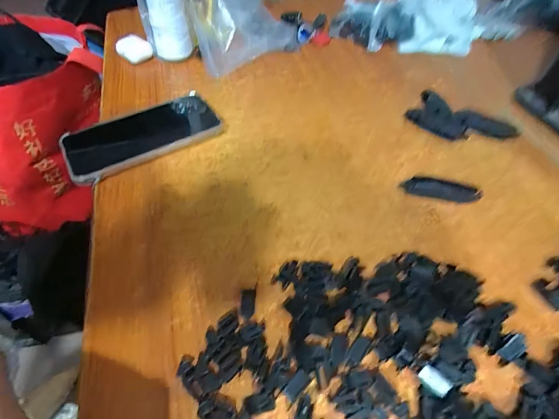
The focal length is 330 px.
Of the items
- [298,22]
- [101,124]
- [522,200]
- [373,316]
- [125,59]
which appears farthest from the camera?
[298,22]

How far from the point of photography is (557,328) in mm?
255

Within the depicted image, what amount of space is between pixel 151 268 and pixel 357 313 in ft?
0.567

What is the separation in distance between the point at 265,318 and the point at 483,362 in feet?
0.525

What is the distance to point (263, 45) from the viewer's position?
518 mm

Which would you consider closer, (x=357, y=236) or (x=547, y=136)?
(x=357, y=236)

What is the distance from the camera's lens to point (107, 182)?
1.099 ft

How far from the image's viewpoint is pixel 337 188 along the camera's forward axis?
13.37 inches

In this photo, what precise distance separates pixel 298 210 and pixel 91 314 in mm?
195

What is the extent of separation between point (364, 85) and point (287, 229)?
276 mm

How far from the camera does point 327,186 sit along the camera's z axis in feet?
1.113

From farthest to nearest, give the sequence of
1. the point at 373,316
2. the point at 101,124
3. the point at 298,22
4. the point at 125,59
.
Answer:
1. the point at 298,22
2. the point at 125,59
3. the point at 101,124
4. the point at 373,316

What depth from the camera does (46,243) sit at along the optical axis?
571 millimetres

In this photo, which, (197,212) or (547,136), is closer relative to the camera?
(197,212)

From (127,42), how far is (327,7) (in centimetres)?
39.1

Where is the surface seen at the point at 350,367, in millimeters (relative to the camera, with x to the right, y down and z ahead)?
(50, 112, 232)

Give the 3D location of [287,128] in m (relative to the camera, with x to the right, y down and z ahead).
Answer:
(0.010, -0.100, 0.406)

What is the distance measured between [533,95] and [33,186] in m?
0.781

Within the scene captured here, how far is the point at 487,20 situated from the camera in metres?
0.564

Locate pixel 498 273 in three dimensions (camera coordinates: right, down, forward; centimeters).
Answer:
(19.0, 5.5, 28.4)

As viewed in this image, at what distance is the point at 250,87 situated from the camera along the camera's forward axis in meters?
0.454

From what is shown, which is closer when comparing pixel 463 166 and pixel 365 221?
pixel 365 221

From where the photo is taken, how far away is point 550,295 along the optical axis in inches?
10.55
